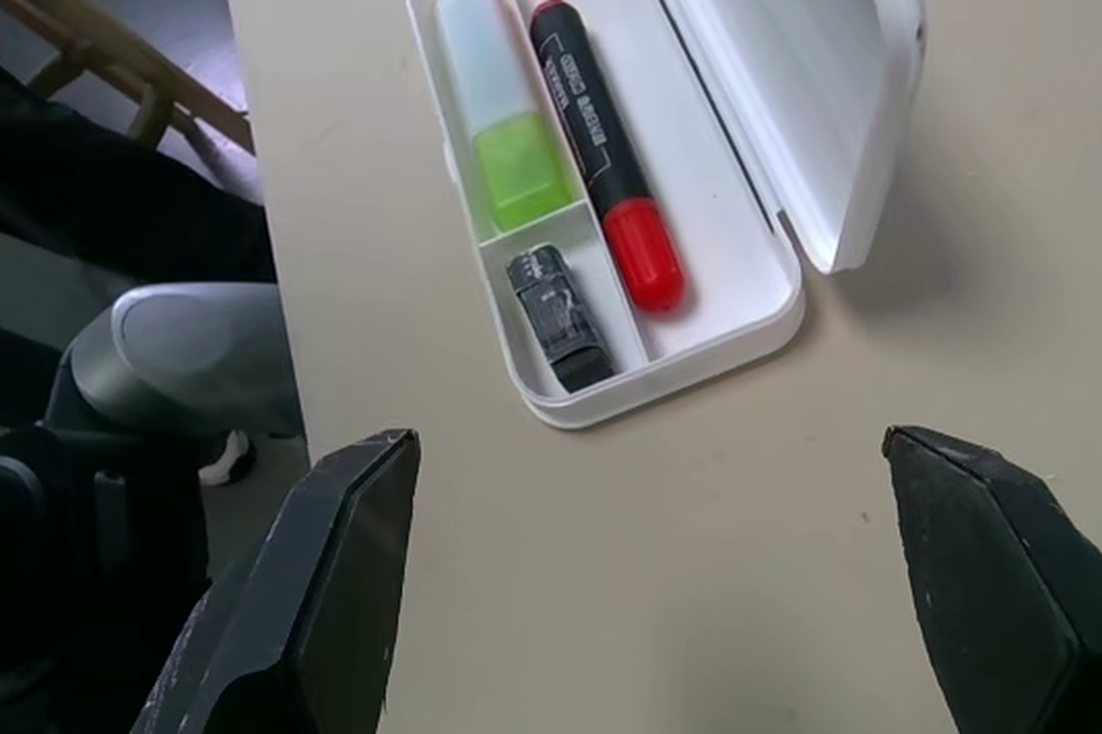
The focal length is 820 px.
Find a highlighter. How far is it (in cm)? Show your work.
Pixel: (516, 159)
Edges: (458, 115), (533, 91)
Apparent span = √((533 - 458)² + (115 - 91)²) = 79 px
Real span ≈ 2.7 cm
Distance = focal length × real span / apparent span = 820 × 2.7 / 79 = 28.0 cm
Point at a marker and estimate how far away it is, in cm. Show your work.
Pixel: (646, 258)
Edges: (579, 166), (631, 146)
Apparent span = √((631 - 579)² + (166 - 146)²) = 56 px
Real span ≈ 1.7 cm
Distance = focal length × real span / apparent span = 820 × 1.7 / 56 = 24.9 cm
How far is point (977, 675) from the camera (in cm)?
9.2
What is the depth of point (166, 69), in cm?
120.2
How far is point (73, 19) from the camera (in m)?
1.092
